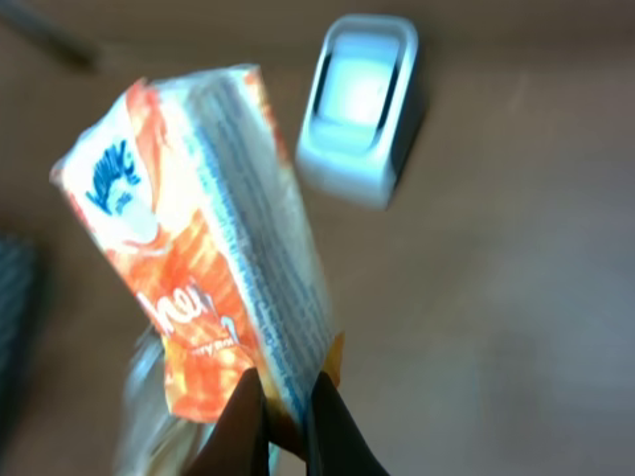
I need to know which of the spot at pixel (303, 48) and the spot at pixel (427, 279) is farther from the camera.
The spot at pixel (303, 48).
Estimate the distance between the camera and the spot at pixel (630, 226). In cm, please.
32.7 cm.
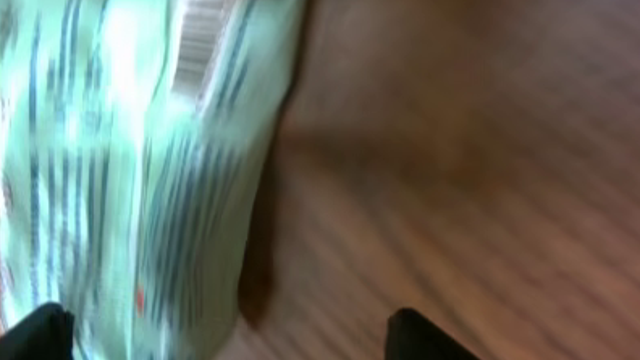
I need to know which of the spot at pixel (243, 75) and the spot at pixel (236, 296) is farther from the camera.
The spot at pixel (236, 296).
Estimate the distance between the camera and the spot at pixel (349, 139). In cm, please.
12.7 cm.
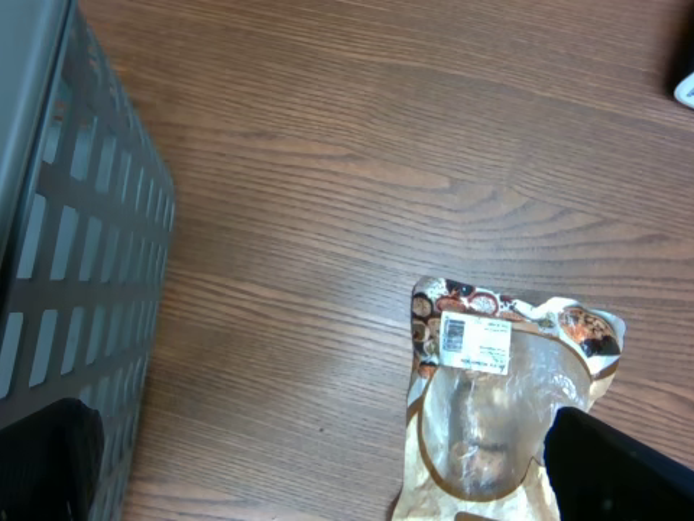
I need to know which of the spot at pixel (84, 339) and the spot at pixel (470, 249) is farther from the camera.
The spot at pixel (470, 249).
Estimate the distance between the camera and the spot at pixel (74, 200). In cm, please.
15.4 cm.
